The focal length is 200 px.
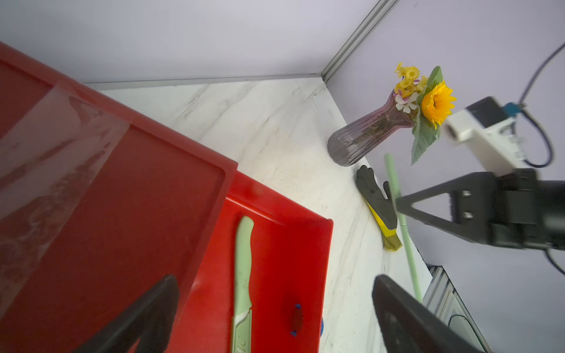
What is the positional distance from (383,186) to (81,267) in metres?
0.677

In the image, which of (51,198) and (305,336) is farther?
(305,336)

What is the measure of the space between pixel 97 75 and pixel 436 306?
0.948m

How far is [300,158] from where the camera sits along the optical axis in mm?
516

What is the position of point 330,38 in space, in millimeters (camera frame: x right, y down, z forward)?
(153, -376, 585)

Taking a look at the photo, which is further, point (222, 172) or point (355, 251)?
point (355, 251)

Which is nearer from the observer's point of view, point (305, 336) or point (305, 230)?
point (305, 336)

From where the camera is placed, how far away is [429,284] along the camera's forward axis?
1.908ft

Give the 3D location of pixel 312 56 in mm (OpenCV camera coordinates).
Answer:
(109, -345, 625)

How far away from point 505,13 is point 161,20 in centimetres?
67.4

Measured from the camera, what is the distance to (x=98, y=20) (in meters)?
0.286

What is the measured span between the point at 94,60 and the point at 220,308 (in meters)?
0.408

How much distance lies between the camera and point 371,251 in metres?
0.518

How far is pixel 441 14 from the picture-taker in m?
0.480

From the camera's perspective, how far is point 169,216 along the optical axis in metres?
0.132

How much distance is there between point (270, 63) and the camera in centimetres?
55.1

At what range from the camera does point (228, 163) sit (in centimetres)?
16.4

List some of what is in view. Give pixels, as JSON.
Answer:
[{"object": "pulled-out drawer", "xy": [275, 287]}]
